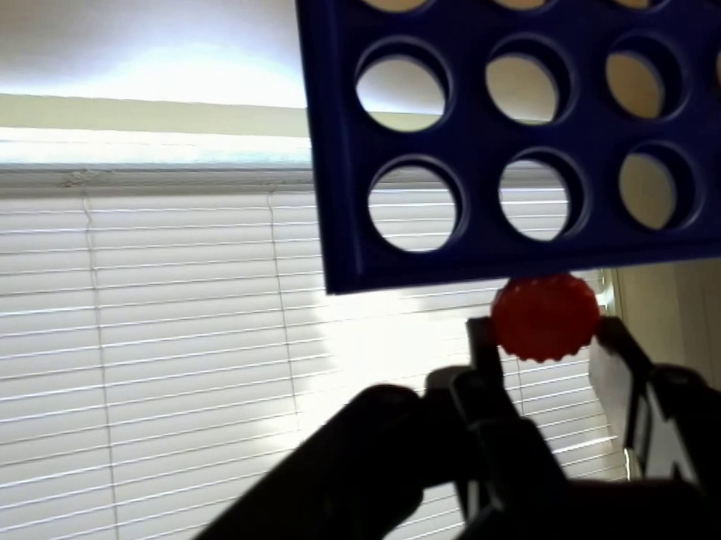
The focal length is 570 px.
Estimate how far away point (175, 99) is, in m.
0.634
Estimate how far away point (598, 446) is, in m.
0.872
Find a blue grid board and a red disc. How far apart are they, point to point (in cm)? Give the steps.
Blue grid board: at (452, 33), depth ≈ 15.7 cm
Red disc: at (545, 307), depth ≈ 15.8 cm
Gap in the image plane ≈ 8.0 cm
Depth gap = 15.8 − 15.7 = 0.1 cm
Distance = √(gap in the image plane² + depth gap²) = √(8.0² + 0.1²) = 8.0 cm
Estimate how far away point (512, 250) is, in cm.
16.2
